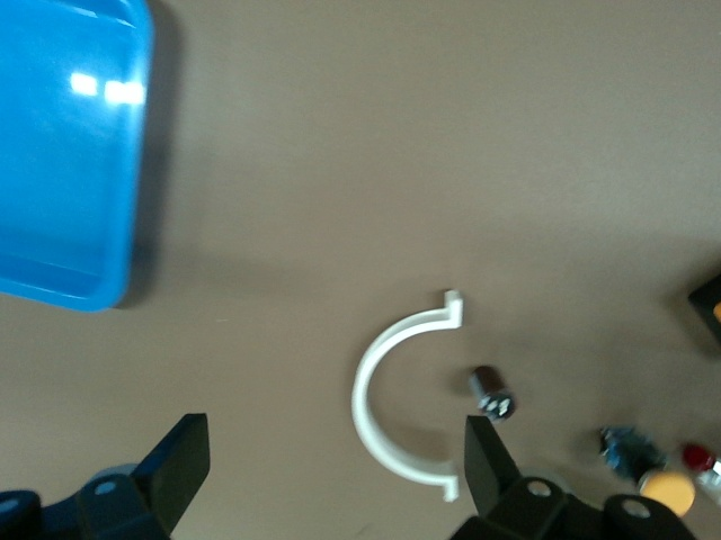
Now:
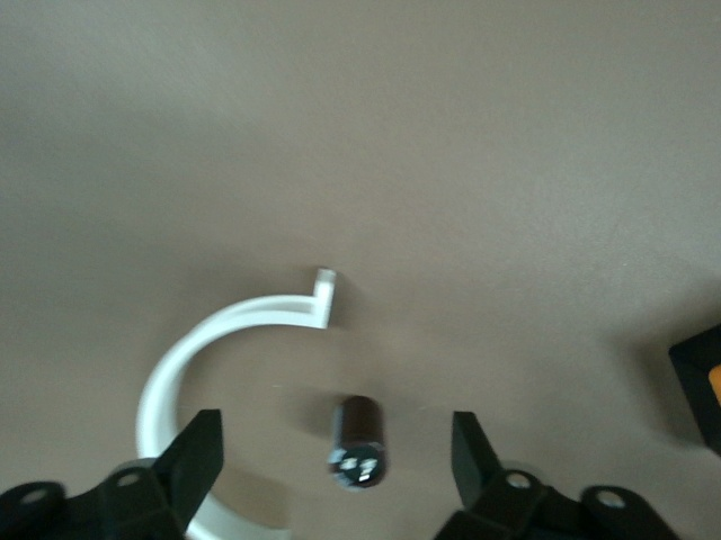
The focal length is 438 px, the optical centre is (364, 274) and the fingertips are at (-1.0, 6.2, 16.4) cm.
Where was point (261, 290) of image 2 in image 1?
[411, 310]
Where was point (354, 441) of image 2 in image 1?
[493, 391]
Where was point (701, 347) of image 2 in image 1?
[707, 292]
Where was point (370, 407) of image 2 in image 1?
[493, 371]
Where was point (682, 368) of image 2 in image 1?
[698, 307]
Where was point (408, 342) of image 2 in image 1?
[511, 325]
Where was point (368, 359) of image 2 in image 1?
[487, 340]
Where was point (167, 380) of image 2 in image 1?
[364, 384]
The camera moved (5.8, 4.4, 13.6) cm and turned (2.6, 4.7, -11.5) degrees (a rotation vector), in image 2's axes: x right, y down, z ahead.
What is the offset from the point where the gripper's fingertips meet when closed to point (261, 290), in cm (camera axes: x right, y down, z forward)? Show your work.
Same point in image 1: (411, 310)
Lens distortion: small
Corrected for the turn = (411, 310) rotated by (-2.6, -4.7, 11.5) degrees = (365, 335)
Disparity in x = 365 − 261 = 104 px
Pixels from centre = 365 − 364 = 1 px
Depth = (focal length × move right − pixels from centre × move ahead) ÷ disparity = (438 × 5.8 − 1 × 13.6) ÷ 104 = (2540.4 − 13.6) ÷ 104 = 2526.8 ÷ 104 = 24.3 cm
Right of the camera = (x − centre x) × depth ÷ focal length = (261 − 364) × 24.3 ÷ 438 = -5.7 cm
Down from the camera = (y − centre y) × depth ÷ focal length = (290 − 274) × 24.3 ÷ 438 = 0.9 cm
Offset = (right, down, depth) − fingertips = (-5.7, 0.9, 24.3) − (-1.0, 6.2, 16.4) = (-4.7, -5.3, 7.9) cm
Between the fingers? no
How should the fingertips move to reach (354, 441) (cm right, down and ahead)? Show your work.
Same point in image 1: (493, 391)
Lens distortion: small
Corrected for the turn = (493, 391) rotated by (-2.6, -4.7, 11.5) degrees = (429, 430)
Disparity in x = 429 − 354 = 75 px
Pixels from centre = 429 − 364 = 65 px
Depth = (focal length × move right − pixels from centre × move ahead) ÷ disparity = (438 × 5.8 − 65 × 13.6) ÷ 75 = (2540.4 − 884) ÷ 75 = 1656.4 ÷ 75 = 22.1 cm
Right of the camera = (x − centre x) × depth ÷ focal length = (354 − 364) × 22.1 ÷ 438 = -0.5 cm
Down from the camera = (y − centre y) × depth ÷ focal length = (441 − 274) × 22.1 ÷ 438 = 8.4 cm
Offset = (right, down, depth) − fingertips = (-0.5, 8.4, 22.1) − (-1.0, 6.2, 16.4) = (0.5, 2.2, 5.7) cm
Between the fingers? no
